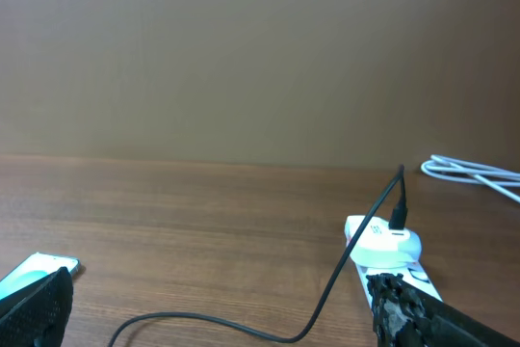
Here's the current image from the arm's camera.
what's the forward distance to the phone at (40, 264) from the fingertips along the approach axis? 21.0 cm
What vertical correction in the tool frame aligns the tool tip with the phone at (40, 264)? 17.5 cm down
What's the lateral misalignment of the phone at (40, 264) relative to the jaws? 21.3 cm to the left
